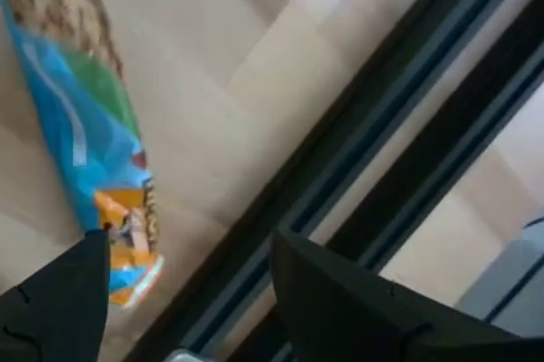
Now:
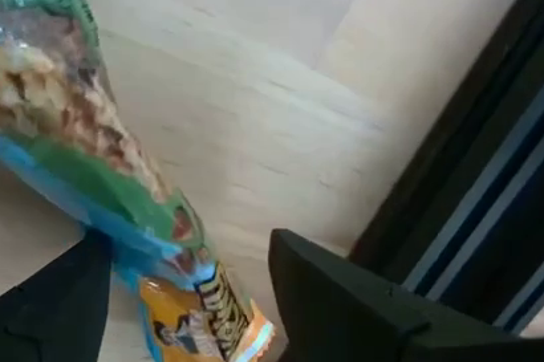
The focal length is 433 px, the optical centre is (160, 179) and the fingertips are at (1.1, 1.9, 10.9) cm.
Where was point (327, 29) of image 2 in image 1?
[234, 64]
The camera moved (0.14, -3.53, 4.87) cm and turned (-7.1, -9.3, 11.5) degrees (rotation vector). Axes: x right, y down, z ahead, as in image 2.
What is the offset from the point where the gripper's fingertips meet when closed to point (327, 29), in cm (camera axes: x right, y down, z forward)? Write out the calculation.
In image 1: (234, 64)
Lens distortion: small
Corrected for the turn = (234, 64) rotated by (7.1, 9.3, -11.5) degrees = (281, -22)
Shift in y = -22 − 29 = -51 px
Pixels from centre = -22 − 179 = -201 px
Depth = (focal length × move down − pixels from centre × move ahead) ÷ shift = (433 × (-3.53) − (-201) × 4.87) ÷ (-51) = (-1528.49 − (-978.87)) ÷ (-51) = -549.62 ÷ (-51) = 10.8 cm
Right of the camera = (x − centre x) × depth ÷ focal length = (327 − 160) × 10.8 ÷ 433 = 4.2 cm
Down from the camera = (y − centre y) × depth ÷ focal length = (29 − 179) × 10.8 ÷ 433 = -3.7 cm
Offset = (right, down, depth) − fingertips = (4.2, -3.7, 10.8) − (1.1, 1.9, 10.9) = (3.1, -5.6, -0.1) cm
Between the fingers? no
